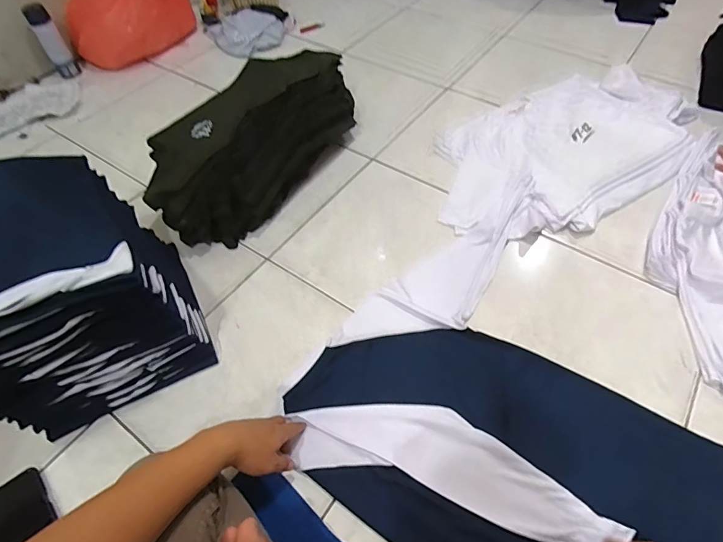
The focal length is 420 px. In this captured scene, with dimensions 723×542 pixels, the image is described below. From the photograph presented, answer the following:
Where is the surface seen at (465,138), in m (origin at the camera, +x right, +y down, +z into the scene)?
(0.276, -0.350, 1.121)

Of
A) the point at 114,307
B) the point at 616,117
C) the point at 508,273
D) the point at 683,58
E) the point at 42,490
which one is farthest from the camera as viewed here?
the point at 683,58

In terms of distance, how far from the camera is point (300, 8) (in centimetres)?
175.2

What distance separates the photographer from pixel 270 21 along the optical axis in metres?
1.590

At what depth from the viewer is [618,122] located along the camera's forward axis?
1186 millimetres

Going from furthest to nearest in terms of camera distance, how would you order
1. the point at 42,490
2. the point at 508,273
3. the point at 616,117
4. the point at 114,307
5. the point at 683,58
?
1. the point at 683,58
2. the point at 616,117
3. the point at 508,273
4. the point at 42,490
5. the point at 114,307

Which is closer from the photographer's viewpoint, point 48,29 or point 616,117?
point 616,117

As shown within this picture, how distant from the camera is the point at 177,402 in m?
0.724

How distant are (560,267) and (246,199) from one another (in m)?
0.694

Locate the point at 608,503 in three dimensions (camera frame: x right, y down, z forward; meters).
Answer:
(0.374, 0.352, 0.627)

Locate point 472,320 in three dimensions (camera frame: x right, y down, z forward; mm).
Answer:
(214, 97, 809)

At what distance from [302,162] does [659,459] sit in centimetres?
90.7

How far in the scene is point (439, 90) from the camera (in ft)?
4.373

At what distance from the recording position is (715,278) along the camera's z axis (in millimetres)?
812

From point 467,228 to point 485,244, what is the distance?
5.5 cm

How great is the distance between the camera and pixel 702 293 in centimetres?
81.6

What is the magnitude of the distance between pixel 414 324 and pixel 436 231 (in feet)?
0.803

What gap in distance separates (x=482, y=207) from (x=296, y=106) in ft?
1.572

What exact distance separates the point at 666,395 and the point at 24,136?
6.057ft

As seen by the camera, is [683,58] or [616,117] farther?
[683,58]

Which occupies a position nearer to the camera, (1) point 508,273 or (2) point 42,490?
(2) point 42,490

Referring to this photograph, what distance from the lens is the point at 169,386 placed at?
29.44 inches

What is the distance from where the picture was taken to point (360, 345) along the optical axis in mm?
776
